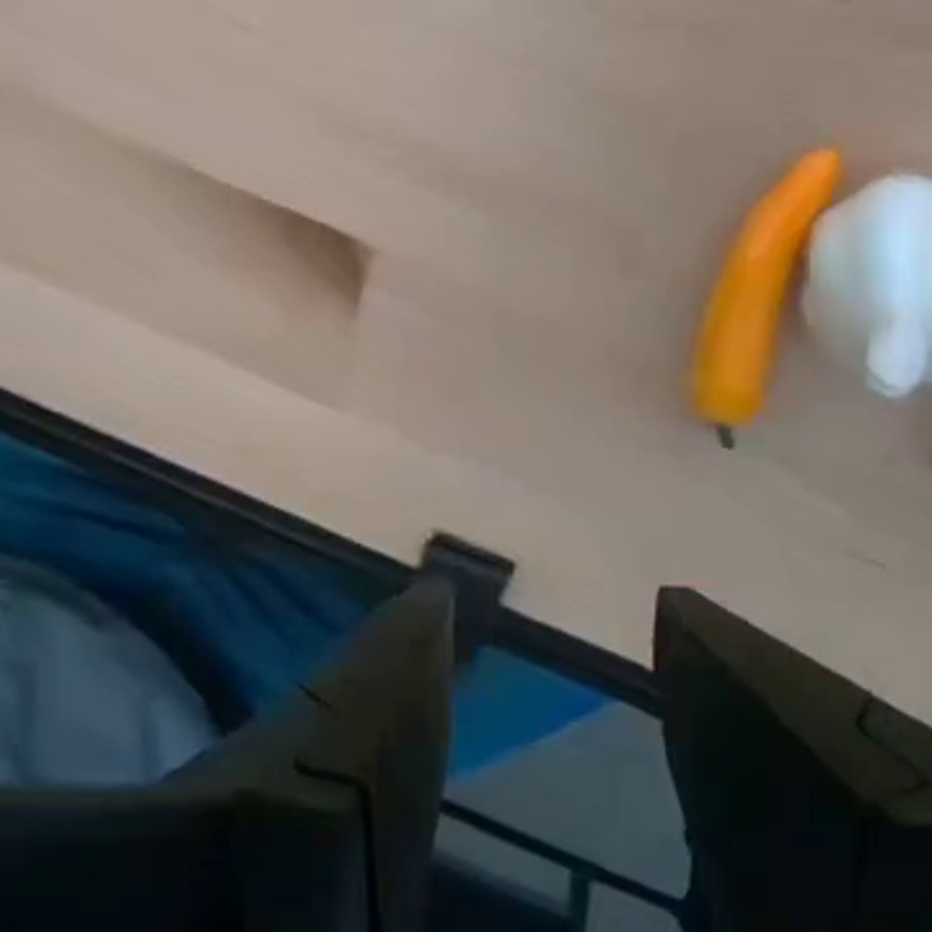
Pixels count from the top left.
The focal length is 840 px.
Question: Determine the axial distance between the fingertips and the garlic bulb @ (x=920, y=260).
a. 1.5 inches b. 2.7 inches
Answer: a

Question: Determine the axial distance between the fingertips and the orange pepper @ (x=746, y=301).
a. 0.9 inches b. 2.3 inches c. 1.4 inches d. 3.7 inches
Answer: b

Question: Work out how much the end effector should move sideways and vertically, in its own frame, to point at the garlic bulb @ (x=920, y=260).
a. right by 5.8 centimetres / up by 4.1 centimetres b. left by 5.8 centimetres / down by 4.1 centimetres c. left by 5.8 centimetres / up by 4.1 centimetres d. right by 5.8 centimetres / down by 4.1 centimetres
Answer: a

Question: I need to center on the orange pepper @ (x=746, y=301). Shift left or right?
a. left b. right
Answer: b

